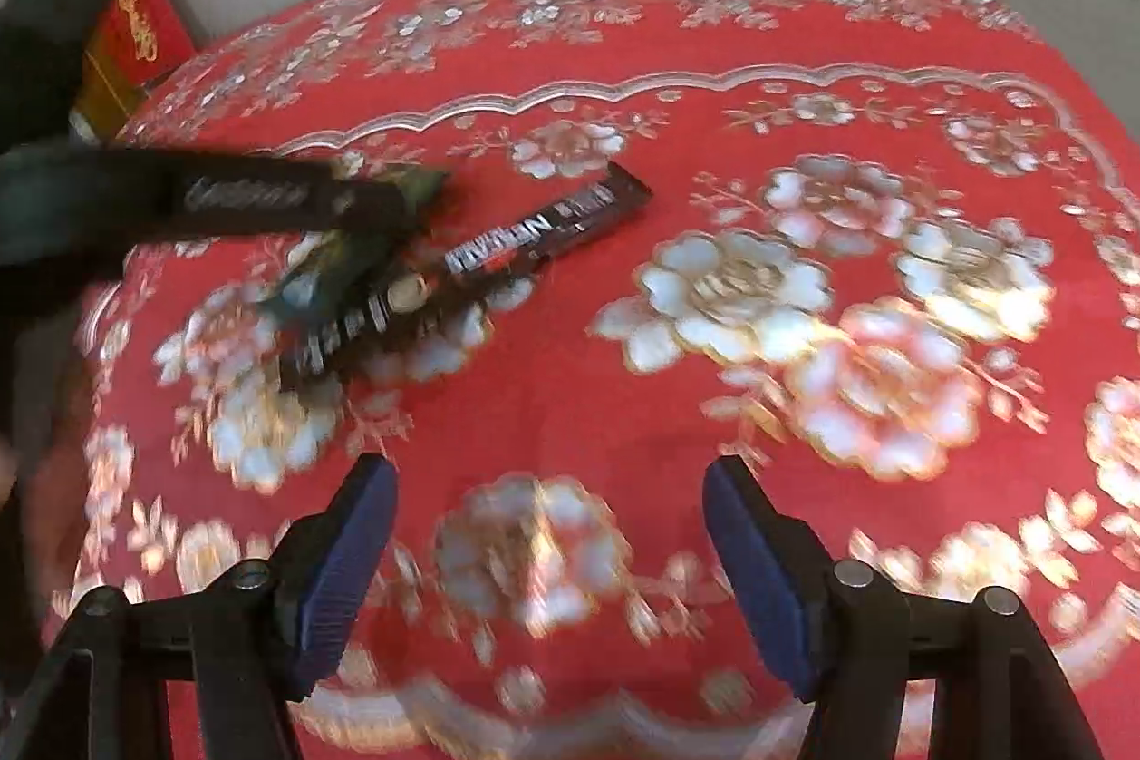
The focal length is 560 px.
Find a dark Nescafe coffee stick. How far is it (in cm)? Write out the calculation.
Position in the image: (408, 304)
Edges: (445, 254), (473, 301)
Span in pixels = sqrt((473 - 445)^2 + (301 - 254)^2) = 55 px
Real span ≈ 2.0 cm
Distance = focal length * real span / span in pixels = 560 * 2.0 / 55 = 20.4 cm
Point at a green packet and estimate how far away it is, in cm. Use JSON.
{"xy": [333, 263], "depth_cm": 20.3}
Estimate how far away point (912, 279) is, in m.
0.158
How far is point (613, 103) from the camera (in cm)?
24.8
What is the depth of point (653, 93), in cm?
24.7
